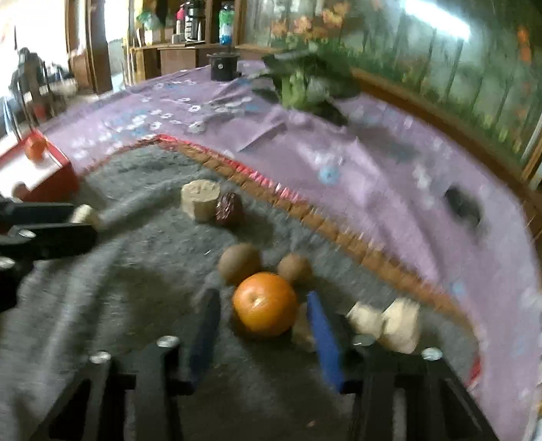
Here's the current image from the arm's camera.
Prompt: Let me know the depth of the point at x=213, y=216. Answer in a sentence.
Response: Looking through the camera, the point at x=213, y=216 is about 0.171 m away.

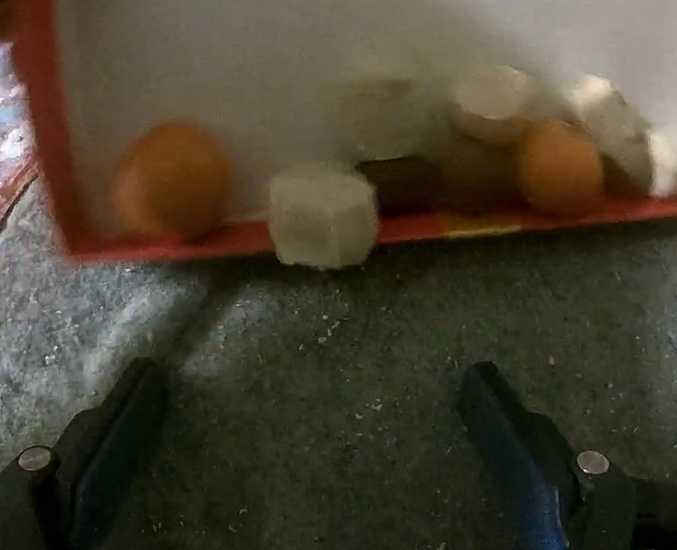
Prompt: Let me know the depth of the point at x=178, y=257. Answer in a sentence.
Response: Looking through the camera, the point at x=178, y=257 is about 0.133 m away.

